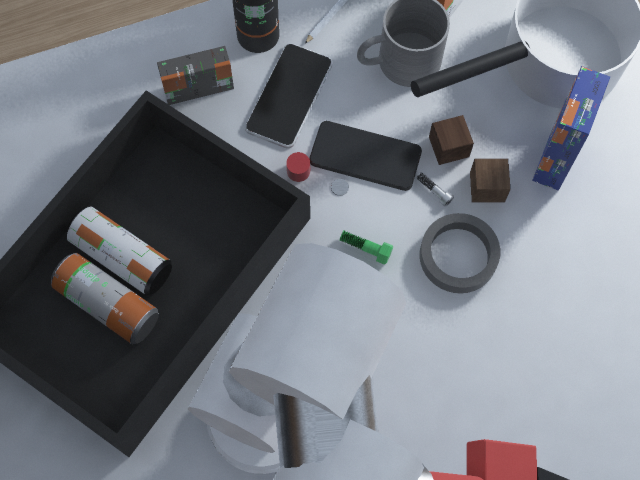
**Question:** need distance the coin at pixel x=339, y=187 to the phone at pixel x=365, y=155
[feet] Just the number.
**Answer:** 0.2

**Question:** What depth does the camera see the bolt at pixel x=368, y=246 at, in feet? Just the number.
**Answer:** 4.4

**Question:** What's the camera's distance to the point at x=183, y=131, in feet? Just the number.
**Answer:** 4.5

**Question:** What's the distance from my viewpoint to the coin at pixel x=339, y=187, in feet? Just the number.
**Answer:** 4.6

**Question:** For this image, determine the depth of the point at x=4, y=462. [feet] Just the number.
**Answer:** 4.2

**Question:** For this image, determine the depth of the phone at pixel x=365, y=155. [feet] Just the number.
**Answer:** 4.6

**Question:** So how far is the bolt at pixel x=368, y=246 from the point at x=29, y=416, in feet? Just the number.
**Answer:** 1.5

